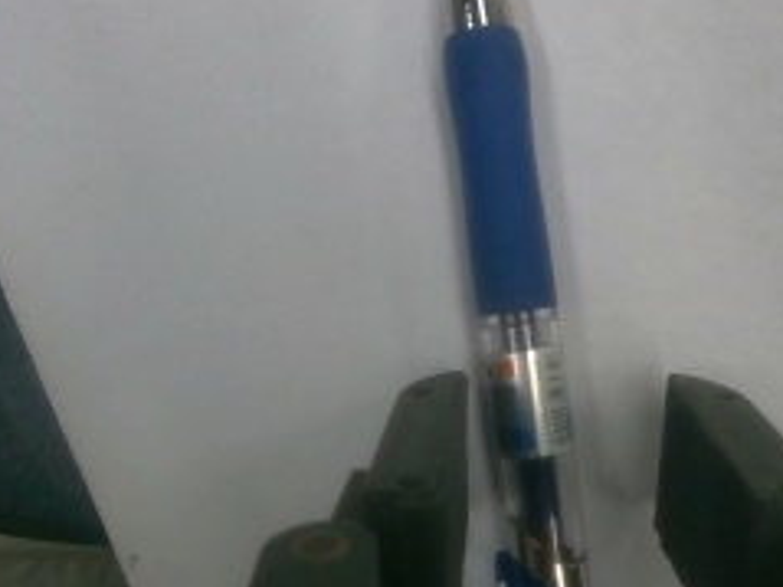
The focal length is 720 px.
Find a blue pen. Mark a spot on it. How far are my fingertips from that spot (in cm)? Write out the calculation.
Where the fingertips would meet: pixel (556, 422), depth ~ 11.2 cm
Blue pen: pixel (542, 568), depth ~ 10.7 cm
Ahead = object depth - fingertip depth = 10.7 - 11.2 = -0.5 cm
Right of the fingertips ~ -0.3 cm
Down from the fingertips ~ 2.2 cm
Straight-line distance = sqrt(ahead**2 + right**2 + down**2) = sqrt((-0.5)**2 + (-0.3)**2 + 2.2**2) = 2.3 cm
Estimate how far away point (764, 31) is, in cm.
10.6
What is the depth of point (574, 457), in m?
0.11
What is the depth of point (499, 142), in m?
0.10
